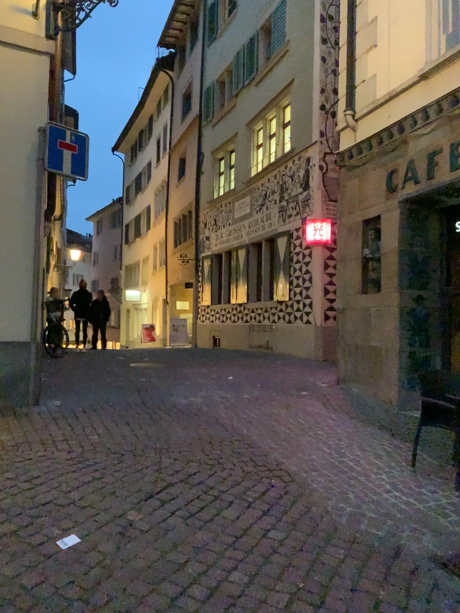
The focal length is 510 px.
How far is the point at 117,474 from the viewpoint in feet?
11.7

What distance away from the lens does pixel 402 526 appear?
10.2 feet

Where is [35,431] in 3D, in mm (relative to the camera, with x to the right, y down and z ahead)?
(-1674, 1138, 4414)

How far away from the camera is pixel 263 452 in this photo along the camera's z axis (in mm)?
4352

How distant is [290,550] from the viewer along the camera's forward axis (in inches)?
107

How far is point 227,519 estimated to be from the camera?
119 inches

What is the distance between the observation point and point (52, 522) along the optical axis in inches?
109

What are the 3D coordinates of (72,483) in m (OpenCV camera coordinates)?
(-1.02, 1.20, 3.31)

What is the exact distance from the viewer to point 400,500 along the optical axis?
3.50m

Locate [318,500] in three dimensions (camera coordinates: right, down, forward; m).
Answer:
(0.60, 1.35, 3.43)

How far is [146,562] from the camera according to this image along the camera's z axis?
2475mm

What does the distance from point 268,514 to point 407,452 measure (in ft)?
6.05

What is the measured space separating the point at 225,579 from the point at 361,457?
7.28ft

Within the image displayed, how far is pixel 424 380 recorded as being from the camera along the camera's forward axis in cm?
407
